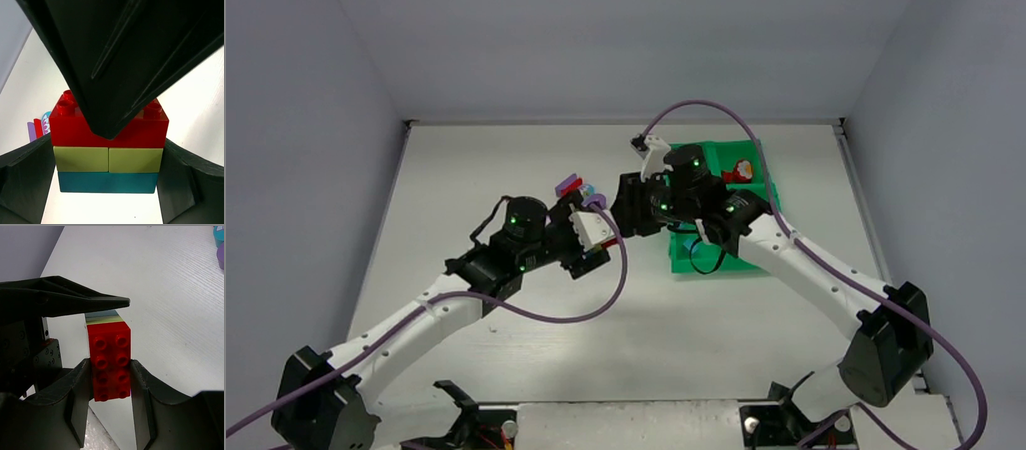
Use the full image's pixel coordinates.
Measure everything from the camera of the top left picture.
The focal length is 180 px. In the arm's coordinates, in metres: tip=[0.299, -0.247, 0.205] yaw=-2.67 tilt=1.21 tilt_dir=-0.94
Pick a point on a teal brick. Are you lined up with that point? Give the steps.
Teal brick: pixel (107, 182)
Where the gripper would land if it went straight down: (103, 135)
Offset right in the picture: about 0.012 m
Offset up in the picture: about -0.035 m
Picture right, in the arm's axes = (cos(yaw), sin(yaw)) = (cos(-2.67), sin(-2.67)) = (-0.891, -0.454)
Picture up, in the arm's axes = (-sin(yaw), cos(yaw)) = (0.454, -0.891)
Move = offset right * picture right + offset up * picture up = 0.012 * (-0.891, -0.454) + (-0.035) * (0.454, -0.891) = (-0.027, 0.026) m
Goal = tip + move = (0.299, -0.247) + (-0.027, 0.026) = (0.272, -0.221) m
Length of the move = sqrt((-0.027)^2 + 0.026^2) = 0.037 m
Lined up (within 0.02 m)? 0.037 >= 0.02, so no
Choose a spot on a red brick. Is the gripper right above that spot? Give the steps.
Red brick: pixel (149, 129)
Where the gripper would land if it went straight down: (103, 135)
Offset right in the picture: about 0.045 m
Offset up in the picture: about -0.007 m (as if seen from straight overhead; perspective puts the point's pixel above the landing spot)
Picture right, in the arm's axes = (cos(yaw), sin(yaw)) = (cos(-2.67), sin(-2.67)) = (-0.891, -0.454)
Picture up, in the arm's axes = (-sin(yaw), cos(yaw)) = (0.454, -0.891)
Move = offset right * picture right + offset up * picture up = 0.045 * (-0.891, -0.454) + (-0.007) * (0.454, -0.891) = (-0.043, -0.014) m
Goal = tip + move = (0.299, -0.247) + (-0.043, -0.014) = (0.256, -0.261) m
Length of the move = sqrt((-0.043)^2 + (-0.014)^2) = 0.045 m
Lined up (within 0.02 m)? 0.045 >= 0.02, so no
